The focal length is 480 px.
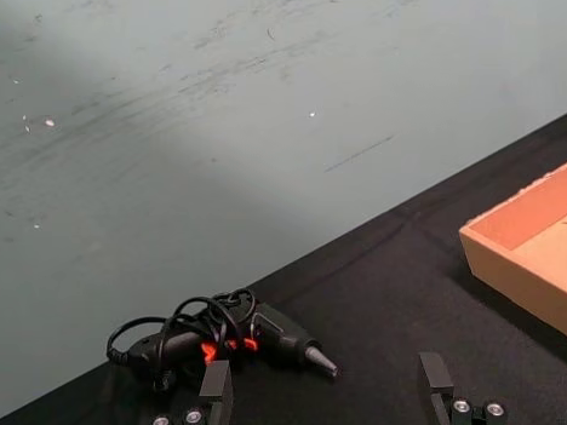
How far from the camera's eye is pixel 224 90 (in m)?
0.64

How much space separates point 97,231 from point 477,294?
0.52 meters

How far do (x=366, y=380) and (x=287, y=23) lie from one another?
49.2 centimetres

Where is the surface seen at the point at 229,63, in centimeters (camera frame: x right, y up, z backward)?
(-7.1, 19.8, -62.7)

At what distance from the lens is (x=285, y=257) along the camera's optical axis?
2.458 feet

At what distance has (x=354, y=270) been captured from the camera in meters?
0.39

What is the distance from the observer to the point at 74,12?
56.2cm

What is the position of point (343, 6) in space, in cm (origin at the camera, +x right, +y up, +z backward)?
(8.3, 28.4, -63.9)

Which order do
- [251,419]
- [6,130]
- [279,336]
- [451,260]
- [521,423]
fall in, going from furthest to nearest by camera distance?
[6,130]
[451,260]
[279,336]
[251,419]
[521,423]

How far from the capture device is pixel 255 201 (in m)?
0.70

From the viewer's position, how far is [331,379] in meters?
0.30

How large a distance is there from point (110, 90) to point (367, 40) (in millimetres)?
355

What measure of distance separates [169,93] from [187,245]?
0.22m

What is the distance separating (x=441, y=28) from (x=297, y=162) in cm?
29.5

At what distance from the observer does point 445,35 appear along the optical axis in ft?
2.27

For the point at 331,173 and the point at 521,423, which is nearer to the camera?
the point at 521,423

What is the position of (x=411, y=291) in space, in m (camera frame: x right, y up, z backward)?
(0.092, -0.056, -0.342)

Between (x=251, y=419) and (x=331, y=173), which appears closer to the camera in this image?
(x=251, y=419)

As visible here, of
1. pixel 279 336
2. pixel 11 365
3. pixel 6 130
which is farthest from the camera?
pixel 11 365

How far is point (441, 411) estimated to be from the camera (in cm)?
15.5

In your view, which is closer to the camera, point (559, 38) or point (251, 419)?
point (251, 419)

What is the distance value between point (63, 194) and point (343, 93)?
0.40 meters

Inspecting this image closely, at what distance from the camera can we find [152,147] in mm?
639
